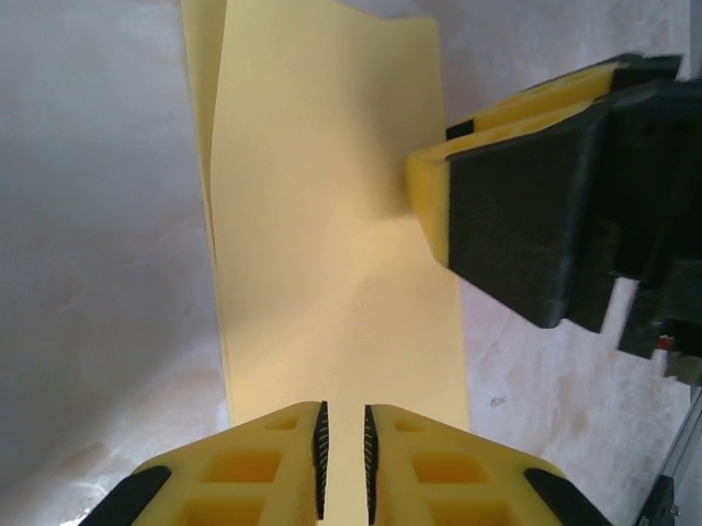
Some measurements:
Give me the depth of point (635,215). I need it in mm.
100 mm.
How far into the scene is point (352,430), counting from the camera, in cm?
14.8 cm.
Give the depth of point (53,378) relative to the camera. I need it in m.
0.090 m.
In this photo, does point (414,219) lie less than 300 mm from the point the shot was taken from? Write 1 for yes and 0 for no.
1
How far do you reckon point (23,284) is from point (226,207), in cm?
4.8 cm.
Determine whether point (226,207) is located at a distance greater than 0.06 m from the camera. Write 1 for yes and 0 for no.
1
